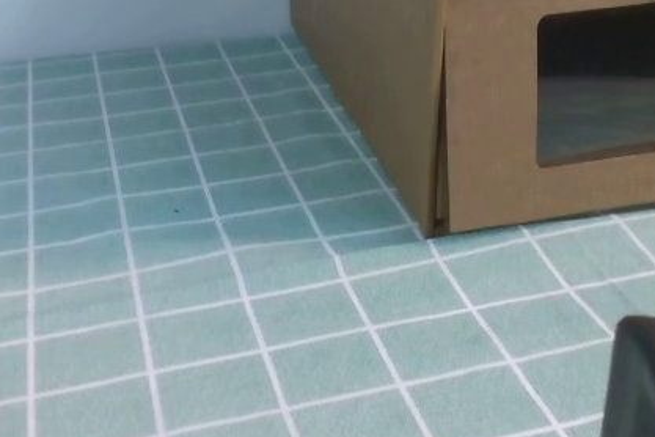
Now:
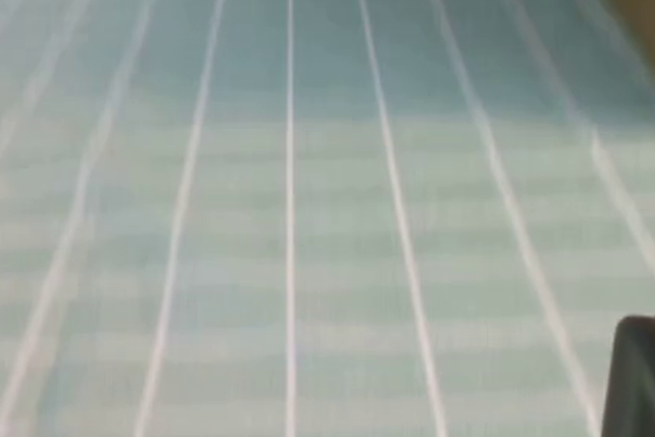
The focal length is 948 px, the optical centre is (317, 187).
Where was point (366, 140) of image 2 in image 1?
[113, 288]
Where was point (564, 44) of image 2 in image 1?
[307, 160]
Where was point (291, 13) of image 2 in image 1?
[31, 147]
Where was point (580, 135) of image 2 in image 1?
[324, 261]
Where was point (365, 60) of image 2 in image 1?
[110, 195]
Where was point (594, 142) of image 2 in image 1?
[339, 264]
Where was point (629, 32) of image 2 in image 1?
[366, 142]
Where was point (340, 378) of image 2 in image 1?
out of view
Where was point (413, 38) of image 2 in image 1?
[160, 165]
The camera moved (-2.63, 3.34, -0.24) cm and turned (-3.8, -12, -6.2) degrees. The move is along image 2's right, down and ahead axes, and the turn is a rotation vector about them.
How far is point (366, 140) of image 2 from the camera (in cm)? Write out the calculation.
In image 1: (113, 288)
Lens distortion: small
With the camera's turn undone = (113, 288) rotated by (3.8, 12, 6.2) degrees = (309, 212)
Shift in y = 212 − 140 = 72 px
Pixels from centre = 212 − 187 = 25 px
Depth = (focal length × move down − pixels from centre × move ahead) / shift = (948 × 3.34 − 25 × (-0.24)) / 72 = (3166.32 − (-6)) / 72 = 3172.32 / 72 = 44.1 cm
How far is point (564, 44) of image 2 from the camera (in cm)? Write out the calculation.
In image 1: (307, 160)
Lens distortion: small
With the camera's turn undone = (307, 160) rotated by (3.8, 12, 6.2) degrees = (515, 106)
Shift in y = 106 − 44 = 62 px
Pixels from centre = 106 − 187 = -81 px
Depth = (focal length × move down − pixels from centre × move ahead) / shift = (948 × 3.34 − (-81) × (-0.24)) / 62 = (3166.32 − 19.44) / 62 = 3146.88 / 62 = 50.8 cm
